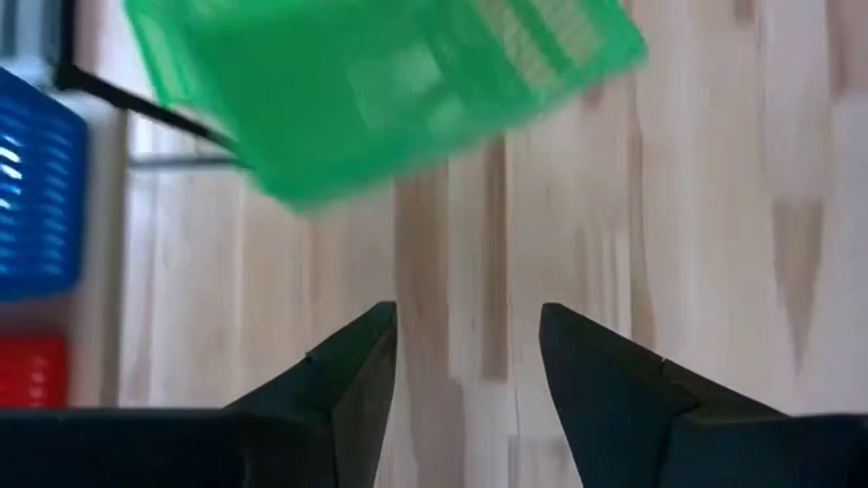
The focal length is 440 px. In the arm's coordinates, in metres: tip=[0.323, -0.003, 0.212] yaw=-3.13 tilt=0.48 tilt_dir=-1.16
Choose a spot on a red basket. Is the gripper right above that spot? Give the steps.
Red basket: at (34, 377)
Where the gripper would land: (511, 300)
Gap right in the picture ≈ -0.230 m
Gap up in the picture ≈ -0.035 m
Picture right, in the arm's axes = (cos(yaw), sin(yaw)) = (cos(-3.13), sin(-3.13)) = (-1.000, -0.012)
Picture up, in the arm's axes = (-sin(yaw), cos(yaw)) = (0.012, -1.000)
Move = gap right · picture right + gap up · picture up = -0.230 · (-1.000, -0.012) + (-0.035) · (0.012, -1.000) = (0.230, 0.038) m
Target = tip + move = (0.323, -0.003) + (0.230, 0.038) = (0.553, 0.035) m
Length of the move = √(0.230² + 0.038²) = 0.233 m
Lined up (within 0.02 m)? 0.233 ≥ 0.02, so no
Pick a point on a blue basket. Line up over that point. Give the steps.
Blue basket: at (44, 130)
Where the gripper would land: (511, 300)
Gap right in the picture ≈ -0.207 m
Gap up in the picture ≈ 0.082 m
Picture right, in the arm's axes = (cos(yaw), sin(yaw)) = (cos(-3.13), sin(-3.13)) = (-1.000, -0.012)
Picture up, in the arm's axes = (-sin(yaw), cos(yaw)) = (0.012, -1.000)
Move = gap right · picture right + gap up · picture up = -0.207 · (-1.000, -0.012) + 0.082 · (0.012, -1.000) = (0.208, -0.080) m
Target = tip + move = (0.323, -0.003) + (0.208, -0.080) = (0.531, -0.083) m
Length of the move = √(0.208² + (-0.080)²) = 0.223 m
Lined up already (within 0.02 m)? 0.223 ≥ 0.02, so no
